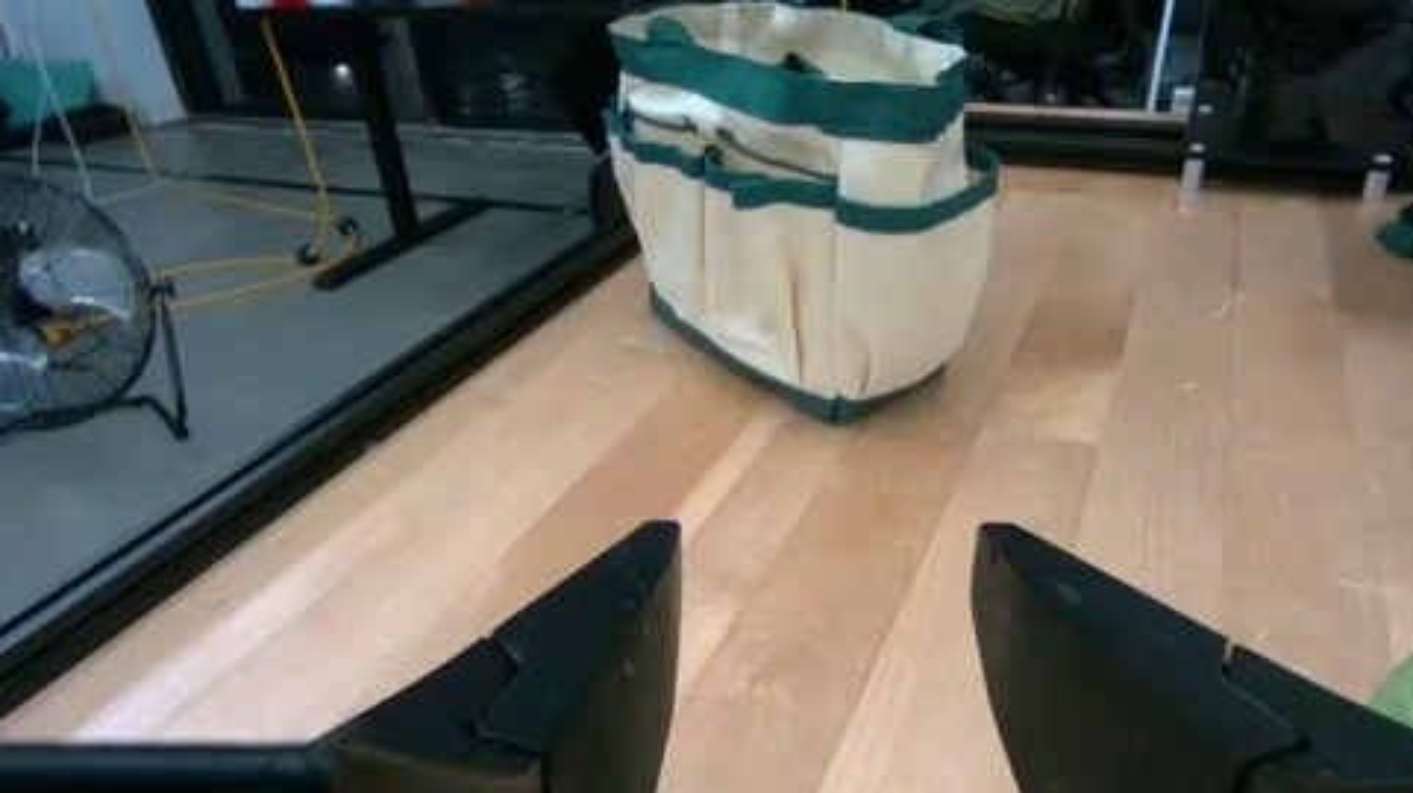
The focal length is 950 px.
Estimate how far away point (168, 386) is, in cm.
210.7
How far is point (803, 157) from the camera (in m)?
0.359
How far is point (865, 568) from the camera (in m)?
0.314
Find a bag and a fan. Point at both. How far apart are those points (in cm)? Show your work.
Bag: at (803, 180), depth ≈ 35.7 cm
Fan: at (13, 315), depth ≈ 185.1 cm
Gap across the image ≈ 145.2 cm
Depth gap = 185.1 - 35.7 = 149.4 cm
Distance = sqrt(gap across the image^2 + depth gap^2) = sqrt(145.2^2 + 149.4^2) = 208.3 cm
